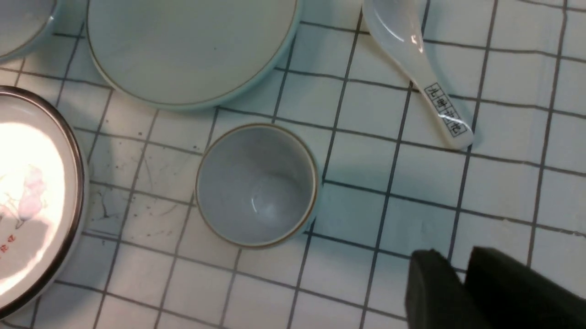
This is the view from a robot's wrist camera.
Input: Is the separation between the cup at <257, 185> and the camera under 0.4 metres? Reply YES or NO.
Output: YES.
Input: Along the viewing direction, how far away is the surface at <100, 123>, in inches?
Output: The surface at <100, 123> sits about 13.5 inches away.
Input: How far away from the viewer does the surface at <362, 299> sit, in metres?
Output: I'd say 0.286 metres.
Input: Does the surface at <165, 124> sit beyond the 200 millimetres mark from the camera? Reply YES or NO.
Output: YES.
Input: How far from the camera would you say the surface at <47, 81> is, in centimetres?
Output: Around 36.0 centimetres.
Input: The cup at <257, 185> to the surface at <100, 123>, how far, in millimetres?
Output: Around 146 millimetres.
